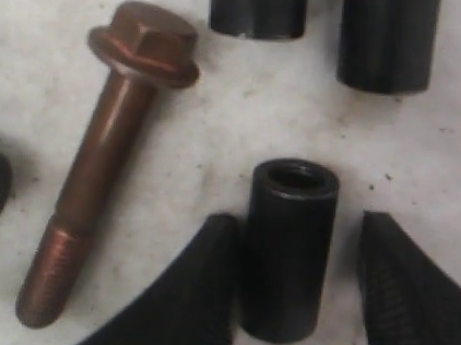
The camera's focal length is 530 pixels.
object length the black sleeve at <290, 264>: 4 centimetres
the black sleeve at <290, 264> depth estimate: 10 centimetres
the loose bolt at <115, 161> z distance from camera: 10 centimetres
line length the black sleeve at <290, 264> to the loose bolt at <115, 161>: 4 centimetres
